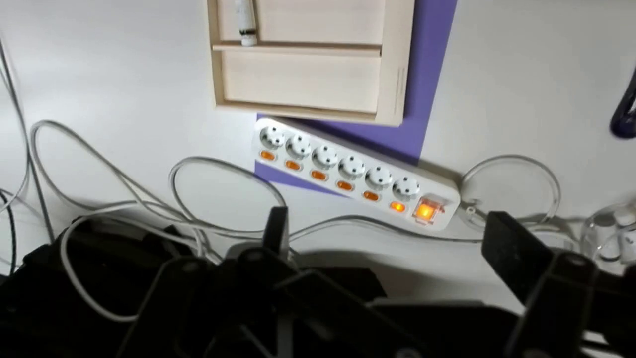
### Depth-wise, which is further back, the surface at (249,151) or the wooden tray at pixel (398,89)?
The surface at (249,151) is more distant.

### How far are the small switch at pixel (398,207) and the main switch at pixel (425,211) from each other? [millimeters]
approx 39 millimeters

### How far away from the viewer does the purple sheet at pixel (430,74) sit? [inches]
Close to 19.3 inches.

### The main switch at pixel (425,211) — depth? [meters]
Estimated at 0.527 meters.

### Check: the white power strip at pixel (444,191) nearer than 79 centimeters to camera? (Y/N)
Y

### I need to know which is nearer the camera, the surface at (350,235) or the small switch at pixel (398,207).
Pretty sure it's the small switch at pixel (398,207).

